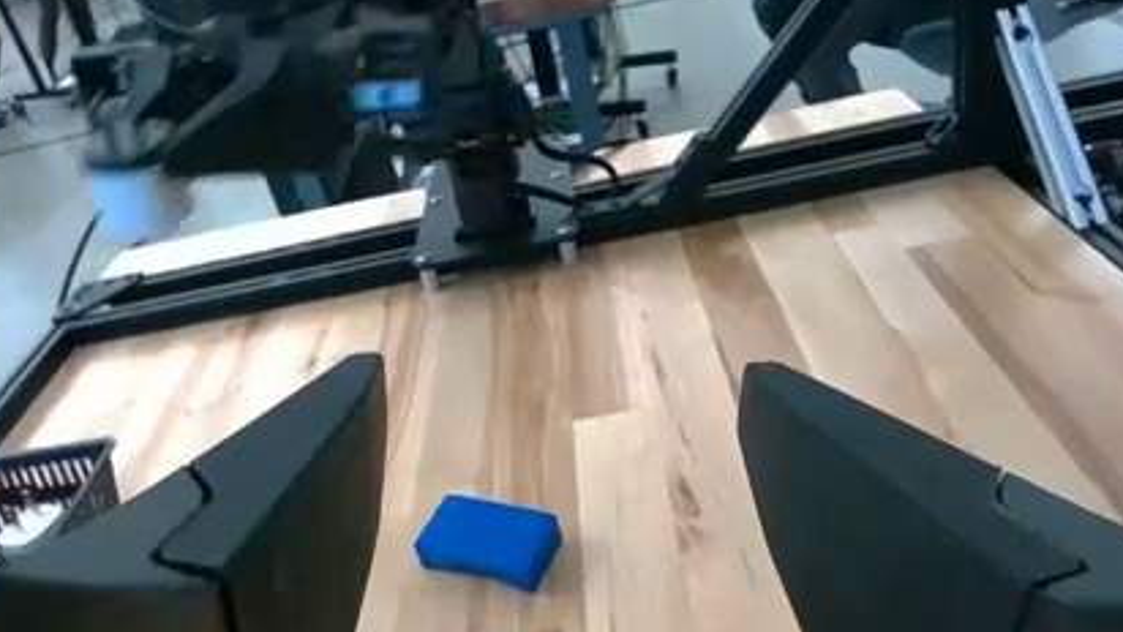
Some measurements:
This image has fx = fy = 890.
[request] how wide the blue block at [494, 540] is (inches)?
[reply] 1.4 in
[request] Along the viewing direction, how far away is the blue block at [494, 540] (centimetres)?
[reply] 40.5 cm
